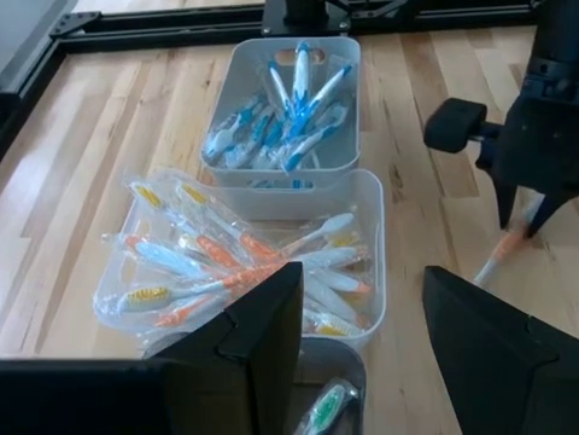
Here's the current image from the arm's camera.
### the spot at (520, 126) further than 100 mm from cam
yes

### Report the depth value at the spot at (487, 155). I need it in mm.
311 mm.

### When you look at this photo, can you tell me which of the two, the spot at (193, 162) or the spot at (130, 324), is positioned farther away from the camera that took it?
The spot at (193, 162) sits farther back.

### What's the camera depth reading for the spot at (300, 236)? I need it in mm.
Estimated at 369 mm.

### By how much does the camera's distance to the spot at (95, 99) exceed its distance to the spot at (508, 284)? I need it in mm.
The spot at (95, 99) is farther by 235 mm.

